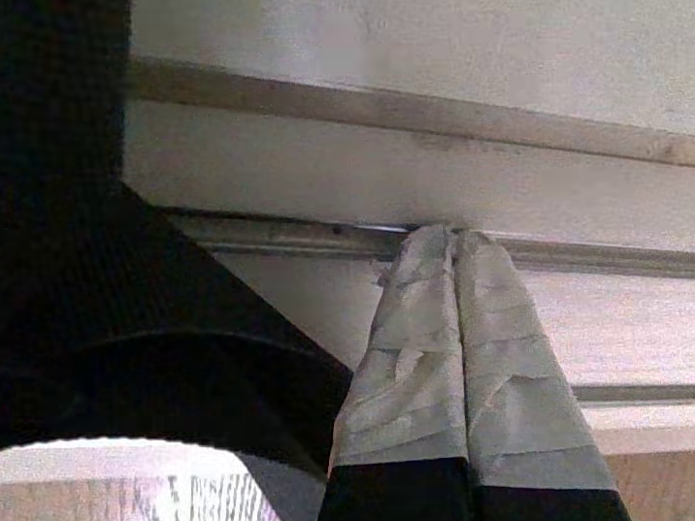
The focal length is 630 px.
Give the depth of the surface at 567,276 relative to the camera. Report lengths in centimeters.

14.7 centimeters.

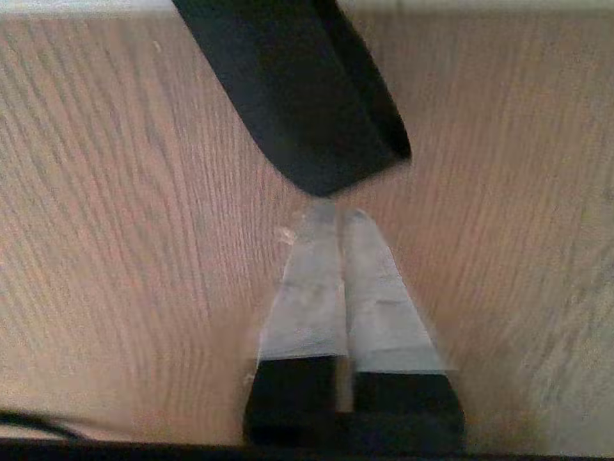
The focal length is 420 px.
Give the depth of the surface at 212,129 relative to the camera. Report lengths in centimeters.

19.4 centimeters.

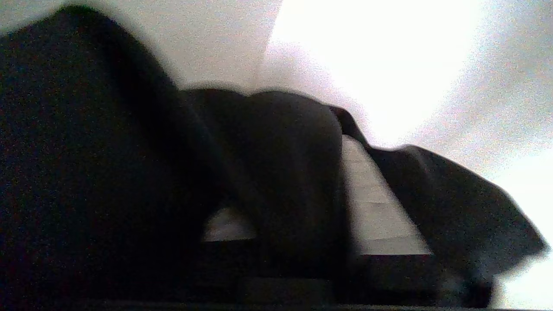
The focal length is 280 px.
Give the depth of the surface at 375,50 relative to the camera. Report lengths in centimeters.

34.2 centimeters.

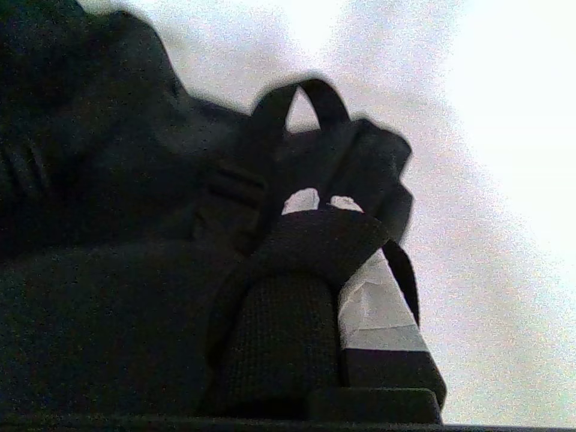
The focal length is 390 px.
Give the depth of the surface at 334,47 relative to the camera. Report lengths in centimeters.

41.7 centimeters.

